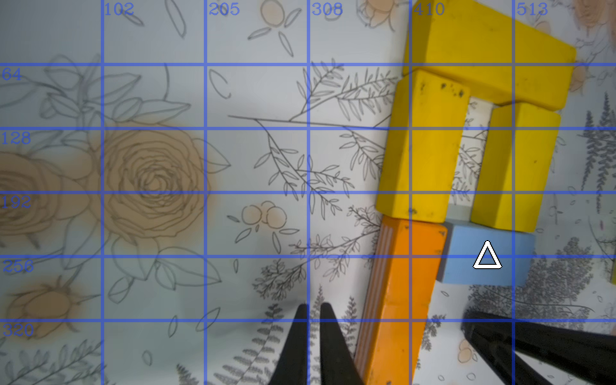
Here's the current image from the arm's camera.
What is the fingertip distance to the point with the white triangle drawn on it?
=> 0.094 metres
